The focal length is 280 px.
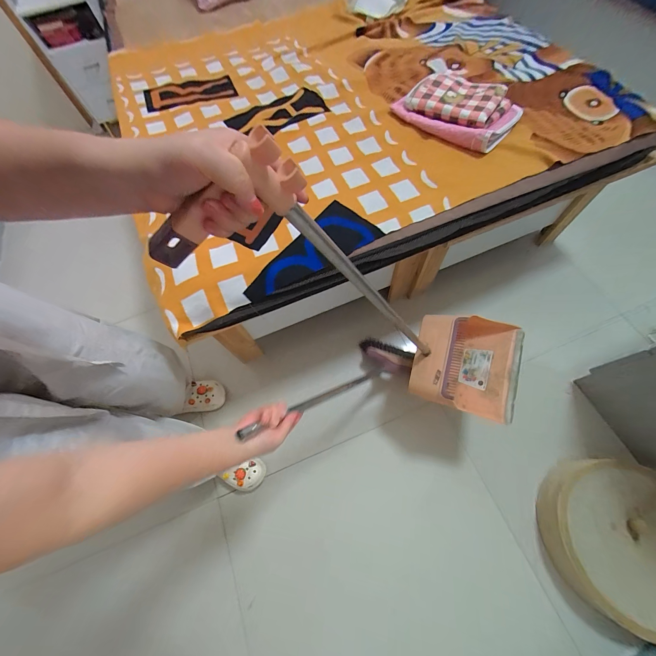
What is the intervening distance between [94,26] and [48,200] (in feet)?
5.798

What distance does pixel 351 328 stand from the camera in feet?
3.675

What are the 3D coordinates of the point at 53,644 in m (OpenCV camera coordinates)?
(-0.767, 0.882, 0.780)

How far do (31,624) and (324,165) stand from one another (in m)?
1.555

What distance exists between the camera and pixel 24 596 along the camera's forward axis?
31.94 inches

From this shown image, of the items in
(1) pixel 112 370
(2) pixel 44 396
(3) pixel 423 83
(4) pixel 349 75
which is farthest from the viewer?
(4) pixel 349 75

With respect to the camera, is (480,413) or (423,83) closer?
(480,413)

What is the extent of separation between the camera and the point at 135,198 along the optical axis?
0.214 meters

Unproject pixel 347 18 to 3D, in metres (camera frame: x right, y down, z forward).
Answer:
(0.078, -1.217, 1.097)

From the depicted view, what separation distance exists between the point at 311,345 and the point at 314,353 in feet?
0.114

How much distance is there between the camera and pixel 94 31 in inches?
48.25

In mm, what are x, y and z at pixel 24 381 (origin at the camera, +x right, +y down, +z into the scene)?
(-443, 78, 408)

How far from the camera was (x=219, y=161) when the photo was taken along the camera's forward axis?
7.82 inches

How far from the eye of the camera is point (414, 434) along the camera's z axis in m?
0.978

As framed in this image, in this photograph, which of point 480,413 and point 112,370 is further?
point 480,413

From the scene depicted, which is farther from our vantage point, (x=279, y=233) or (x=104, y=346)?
(x=279, y=233)

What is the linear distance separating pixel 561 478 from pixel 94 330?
1.222 m

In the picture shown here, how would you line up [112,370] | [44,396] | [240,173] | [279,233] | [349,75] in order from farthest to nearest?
[349,75]
[279,233]
[112,370]
[44,396]
[240,173]

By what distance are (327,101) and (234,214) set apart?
92.1cm

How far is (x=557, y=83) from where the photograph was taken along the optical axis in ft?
2.908

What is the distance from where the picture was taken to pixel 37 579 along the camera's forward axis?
82.4 cm

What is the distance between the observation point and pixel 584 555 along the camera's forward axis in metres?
0.715

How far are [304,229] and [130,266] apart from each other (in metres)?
1.266
